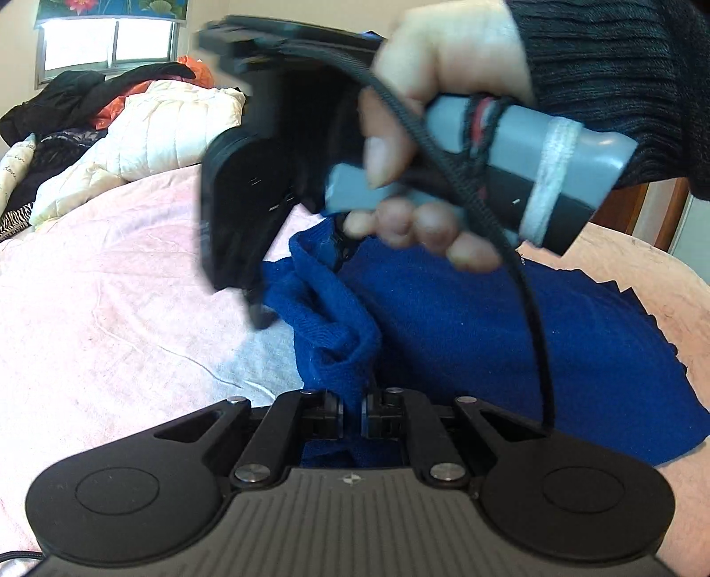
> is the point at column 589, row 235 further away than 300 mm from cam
yes
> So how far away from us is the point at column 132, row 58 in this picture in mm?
1399 mm from the camera.
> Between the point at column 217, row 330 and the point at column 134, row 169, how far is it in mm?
The distance is about 492 mm.
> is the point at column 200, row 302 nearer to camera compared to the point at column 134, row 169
yes
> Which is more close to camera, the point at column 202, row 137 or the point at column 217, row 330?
The point at column 217, row 330.
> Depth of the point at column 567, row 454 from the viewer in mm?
About 56 mm from the camera.
